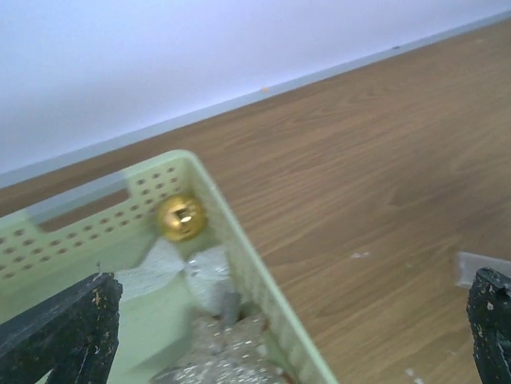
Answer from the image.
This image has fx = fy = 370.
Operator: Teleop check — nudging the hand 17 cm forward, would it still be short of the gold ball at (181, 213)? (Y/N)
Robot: Y.
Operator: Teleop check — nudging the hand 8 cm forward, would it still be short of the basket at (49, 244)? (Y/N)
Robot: Y.
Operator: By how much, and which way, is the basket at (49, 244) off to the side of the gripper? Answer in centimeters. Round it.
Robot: 22 cm left.
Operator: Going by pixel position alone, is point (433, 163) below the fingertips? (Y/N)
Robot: N.
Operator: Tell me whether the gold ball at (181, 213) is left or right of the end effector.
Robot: Left.
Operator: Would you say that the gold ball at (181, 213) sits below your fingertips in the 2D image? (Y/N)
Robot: N.
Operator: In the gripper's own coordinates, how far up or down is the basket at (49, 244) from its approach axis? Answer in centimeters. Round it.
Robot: 14 cm down.
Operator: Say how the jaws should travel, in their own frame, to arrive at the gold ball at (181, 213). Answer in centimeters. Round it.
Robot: 11 cm left, then 13 cm down, then 23 cm forward.
